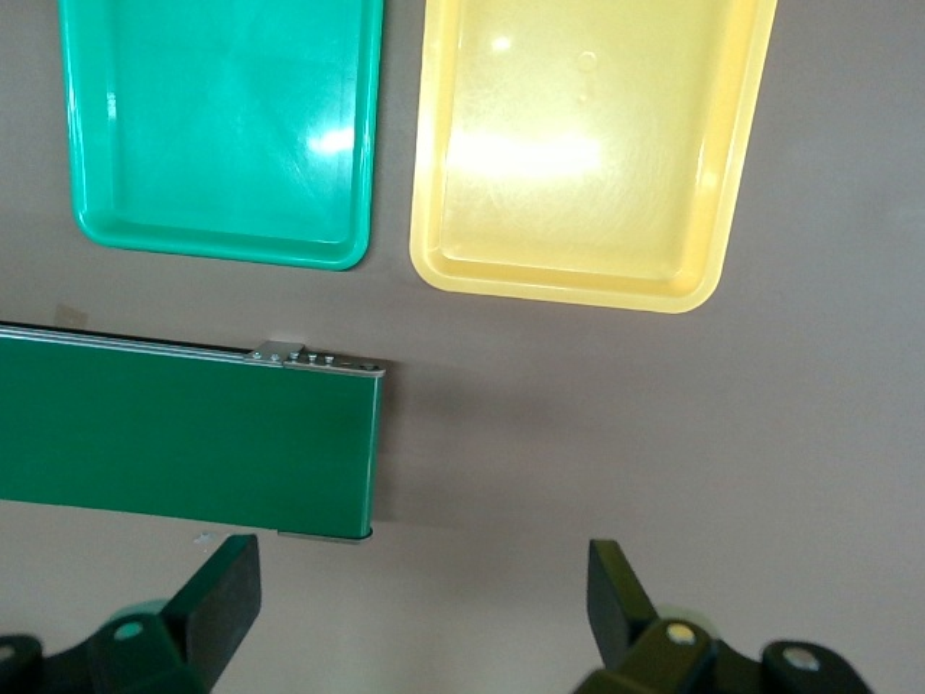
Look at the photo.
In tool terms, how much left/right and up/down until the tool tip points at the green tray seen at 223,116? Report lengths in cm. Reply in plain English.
Move the gripper 19.3 centimeters left and 22.1 centimeters up.
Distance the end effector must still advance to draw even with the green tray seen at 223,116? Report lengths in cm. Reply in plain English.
Something like 34.0 centimeters.
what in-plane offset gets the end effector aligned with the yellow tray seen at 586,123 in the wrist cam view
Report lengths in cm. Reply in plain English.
The move is 11.5 centimeters right and 21.3 centimeters up.
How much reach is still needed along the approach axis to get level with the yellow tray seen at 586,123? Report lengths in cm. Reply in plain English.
About 33.1 centimeters along the axis.
